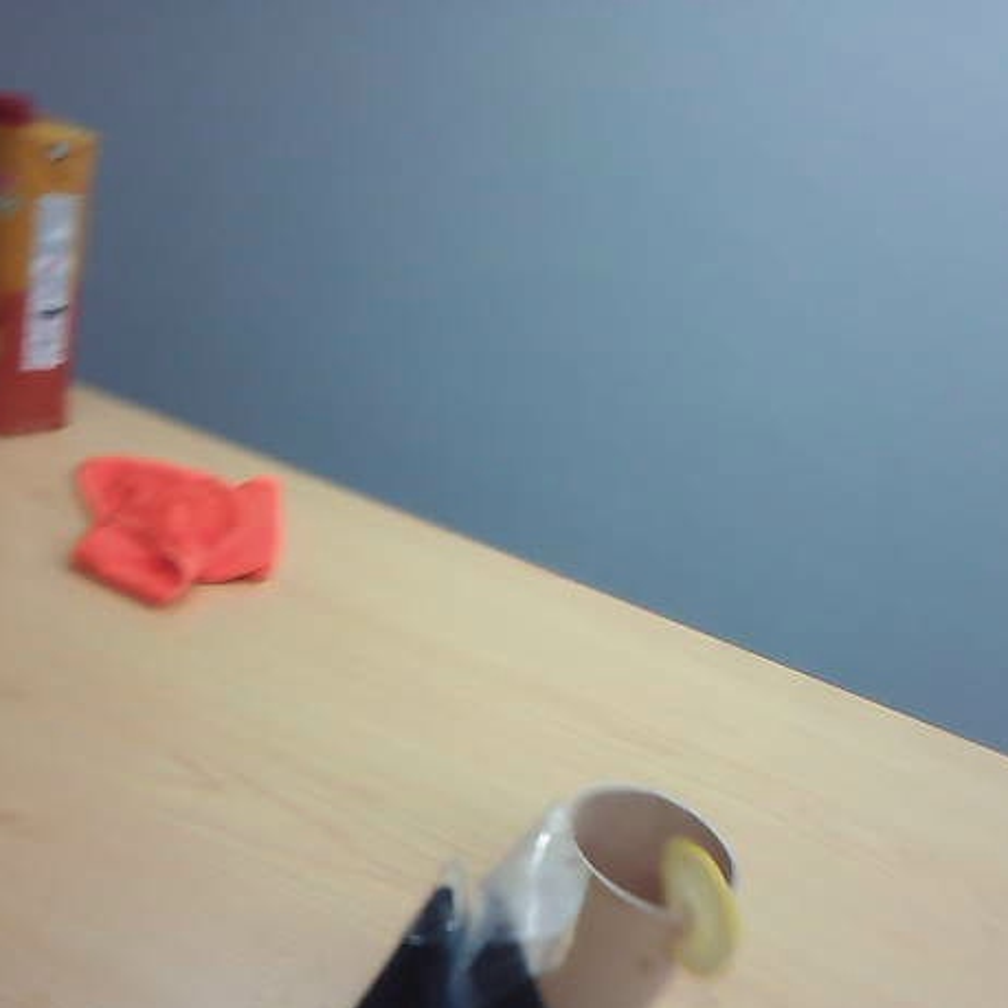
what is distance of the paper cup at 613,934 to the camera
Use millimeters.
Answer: about 400 mm
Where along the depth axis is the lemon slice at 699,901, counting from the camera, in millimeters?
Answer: about 388 mm
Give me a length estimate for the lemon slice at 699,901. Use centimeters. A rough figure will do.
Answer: about 5 cm
